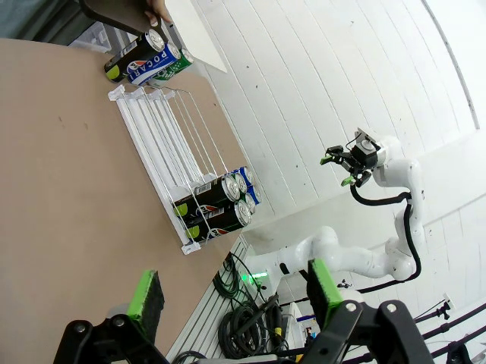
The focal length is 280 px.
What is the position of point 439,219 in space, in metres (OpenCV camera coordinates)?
(1.784, 0.308, 2.036)

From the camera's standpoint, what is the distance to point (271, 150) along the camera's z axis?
2.11 meters

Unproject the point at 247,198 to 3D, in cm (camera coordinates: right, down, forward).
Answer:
(1.1, 3.0, 60.6)

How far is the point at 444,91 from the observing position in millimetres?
1639

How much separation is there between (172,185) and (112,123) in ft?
0.63

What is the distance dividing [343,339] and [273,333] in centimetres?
115.5

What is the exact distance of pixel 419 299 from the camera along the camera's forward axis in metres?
2.34

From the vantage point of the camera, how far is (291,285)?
2.37 metres

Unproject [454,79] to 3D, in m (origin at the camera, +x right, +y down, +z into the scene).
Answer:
(1.657, -0.832, 1.574)

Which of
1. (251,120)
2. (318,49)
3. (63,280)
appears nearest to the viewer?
(63,280)

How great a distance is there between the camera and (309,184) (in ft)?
7.00

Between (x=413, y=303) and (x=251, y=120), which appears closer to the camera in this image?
(x=251, y=120)

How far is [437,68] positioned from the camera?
1597 mm

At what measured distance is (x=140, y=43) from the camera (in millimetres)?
475

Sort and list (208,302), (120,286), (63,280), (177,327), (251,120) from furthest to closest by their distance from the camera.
(251,120) > (208,302) > (177,327) > (120,286) > (63,280)

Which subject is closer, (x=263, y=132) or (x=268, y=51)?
(x=268, y=51)

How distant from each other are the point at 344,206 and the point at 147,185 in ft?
6.22

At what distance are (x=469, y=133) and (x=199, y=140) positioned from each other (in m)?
2.19

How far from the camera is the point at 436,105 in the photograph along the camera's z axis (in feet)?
5.59

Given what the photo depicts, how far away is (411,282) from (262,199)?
177.6 centimetres

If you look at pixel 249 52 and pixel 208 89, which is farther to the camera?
pixel 249 52

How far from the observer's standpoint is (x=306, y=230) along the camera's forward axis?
2.26m

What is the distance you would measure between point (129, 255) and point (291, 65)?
72.47 inches
